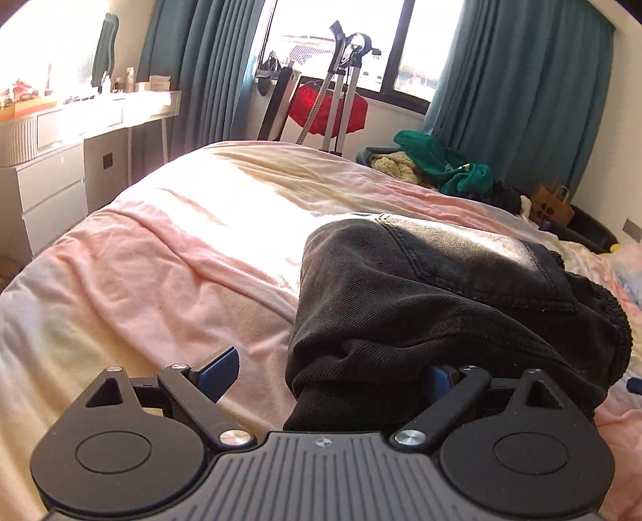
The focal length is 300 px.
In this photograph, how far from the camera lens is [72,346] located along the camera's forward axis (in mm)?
177

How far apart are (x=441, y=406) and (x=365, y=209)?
0.491 meters

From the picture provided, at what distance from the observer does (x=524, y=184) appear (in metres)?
1.638

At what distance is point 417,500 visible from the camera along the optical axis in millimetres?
41

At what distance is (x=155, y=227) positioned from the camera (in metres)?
0.316

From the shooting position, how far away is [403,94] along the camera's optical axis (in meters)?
1.578

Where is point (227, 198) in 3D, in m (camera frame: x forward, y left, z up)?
(0.426, 0.146, 0.122)

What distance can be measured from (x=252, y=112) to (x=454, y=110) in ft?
4.019

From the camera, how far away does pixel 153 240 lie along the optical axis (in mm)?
300

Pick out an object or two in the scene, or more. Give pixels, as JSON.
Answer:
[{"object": "black trousers", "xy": [433, 304]}]

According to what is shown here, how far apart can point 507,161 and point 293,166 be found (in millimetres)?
1649

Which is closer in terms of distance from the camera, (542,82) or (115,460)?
(115,460)

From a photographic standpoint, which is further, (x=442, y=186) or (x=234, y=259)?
(x=442, y=186)

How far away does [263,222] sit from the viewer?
394mm

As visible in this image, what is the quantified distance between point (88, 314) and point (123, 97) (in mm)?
1325

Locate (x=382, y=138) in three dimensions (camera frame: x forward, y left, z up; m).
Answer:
(1.678, -0.356, 0.869)

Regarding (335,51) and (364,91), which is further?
(364,91)

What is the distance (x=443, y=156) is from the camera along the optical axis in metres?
1.530
